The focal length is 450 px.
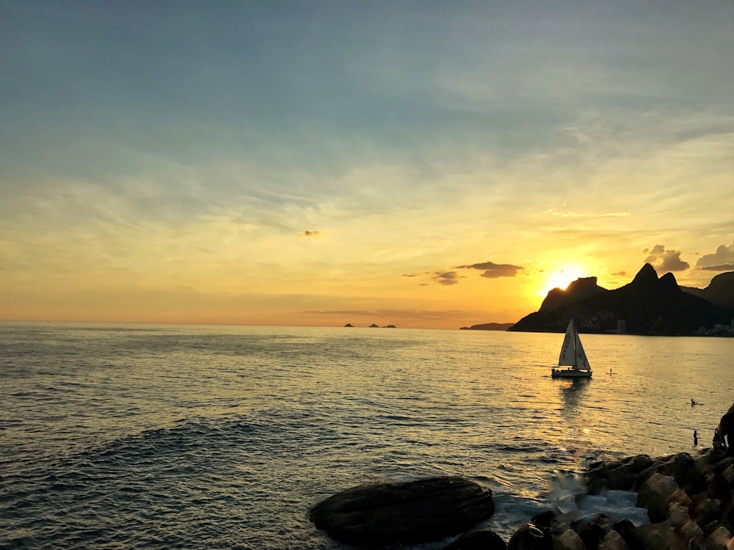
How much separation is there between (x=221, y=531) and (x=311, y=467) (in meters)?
11.1

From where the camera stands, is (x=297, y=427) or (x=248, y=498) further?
(x=297, y=427)

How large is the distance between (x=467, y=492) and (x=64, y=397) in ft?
186

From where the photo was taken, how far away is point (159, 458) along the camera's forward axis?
3572cm

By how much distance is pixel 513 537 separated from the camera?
2048 centimetres

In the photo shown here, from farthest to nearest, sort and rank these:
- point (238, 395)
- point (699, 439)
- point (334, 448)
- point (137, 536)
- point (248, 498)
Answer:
point (238, 395) → point (699, 439) → point (334, 448) → point (248, 498) → point (137, 536)

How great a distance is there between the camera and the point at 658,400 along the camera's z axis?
7375 centimetres

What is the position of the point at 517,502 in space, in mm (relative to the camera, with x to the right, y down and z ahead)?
(9647, 14647, 28984)

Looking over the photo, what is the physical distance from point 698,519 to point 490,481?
44.8 feet

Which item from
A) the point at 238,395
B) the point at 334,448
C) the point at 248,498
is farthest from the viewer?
the point at 238,395

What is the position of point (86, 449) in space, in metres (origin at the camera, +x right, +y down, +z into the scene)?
(-22.99, 14.37, 37.03)

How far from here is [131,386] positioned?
2753 inches

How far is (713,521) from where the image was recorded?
21125 millimetres

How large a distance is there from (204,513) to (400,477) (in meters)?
13.5

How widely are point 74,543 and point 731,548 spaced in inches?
1137

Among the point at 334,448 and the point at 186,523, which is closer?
the point at 186,523

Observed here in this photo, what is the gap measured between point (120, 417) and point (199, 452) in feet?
54.6

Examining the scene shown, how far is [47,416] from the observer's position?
158ft

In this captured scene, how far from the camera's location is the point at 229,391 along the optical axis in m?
68.6

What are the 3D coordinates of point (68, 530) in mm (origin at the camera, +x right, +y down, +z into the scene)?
(-15733, 13489, 23781)

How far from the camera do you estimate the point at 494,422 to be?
53781 millimetres

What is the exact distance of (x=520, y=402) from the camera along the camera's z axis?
227ft

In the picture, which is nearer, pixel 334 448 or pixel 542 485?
pixel 542 485
